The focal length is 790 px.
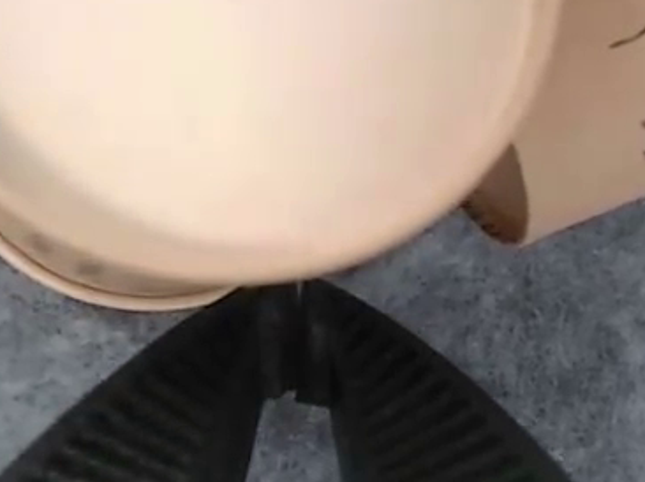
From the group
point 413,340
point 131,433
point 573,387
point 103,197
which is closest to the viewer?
point 103,197

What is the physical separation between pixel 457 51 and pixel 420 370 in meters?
0.053

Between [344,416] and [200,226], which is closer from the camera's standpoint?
[200,226]

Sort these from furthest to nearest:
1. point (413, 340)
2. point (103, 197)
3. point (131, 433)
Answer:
point (413, 340), point (131, 433), point (103, 197)

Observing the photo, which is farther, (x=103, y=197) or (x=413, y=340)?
(x=413, y=340)

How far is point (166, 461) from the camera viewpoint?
9.2cm

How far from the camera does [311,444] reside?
0.149 metres

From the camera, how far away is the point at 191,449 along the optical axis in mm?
94

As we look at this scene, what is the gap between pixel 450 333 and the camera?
6.13 inches

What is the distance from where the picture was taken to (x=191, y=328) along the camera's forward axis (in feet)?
0.384

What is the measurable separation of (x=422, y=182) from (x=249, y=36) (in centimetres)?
2.0

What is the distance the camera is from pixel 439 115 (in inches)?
2.75

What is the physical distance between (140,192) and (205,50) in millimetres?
13

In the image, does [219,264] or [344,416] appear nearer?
[219,264]

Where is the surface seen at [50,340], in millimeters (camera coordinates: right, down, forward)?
(-45, 16, 137)

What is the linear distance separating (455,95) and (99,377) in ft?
0.302

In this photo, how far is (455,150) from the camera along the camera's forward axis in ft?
0.231

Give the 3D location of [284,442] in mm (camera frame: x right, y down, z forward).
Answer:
(-7, 36, 148)

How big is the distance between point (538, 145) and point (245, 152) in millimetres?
52

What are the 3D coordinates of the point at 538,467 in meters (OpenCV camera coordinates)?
(0.025, 0.026, 0.092)

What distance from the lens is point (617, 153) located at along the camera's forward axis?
4.25 inches

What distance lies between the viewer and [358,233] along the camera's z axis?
0.225 feet
